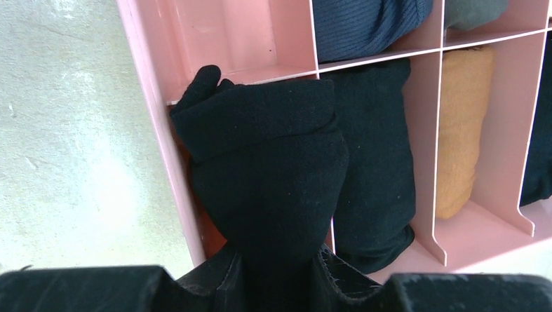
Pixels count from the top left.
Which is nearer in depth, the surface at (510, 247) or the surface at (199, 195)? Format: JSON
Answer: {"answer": "surface at (199, 195)"}
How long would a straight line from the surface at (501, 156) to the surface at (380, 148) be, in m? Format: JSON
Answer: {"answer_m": 0.094}
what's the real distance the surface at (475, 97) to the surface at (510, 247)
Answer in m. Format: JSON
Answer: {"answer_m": 0.088}
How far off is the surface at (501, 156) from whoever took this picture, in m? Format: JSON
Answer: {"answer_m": 0.178}
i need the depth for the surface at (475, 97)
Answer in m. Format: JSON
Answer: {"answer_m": 0.164}
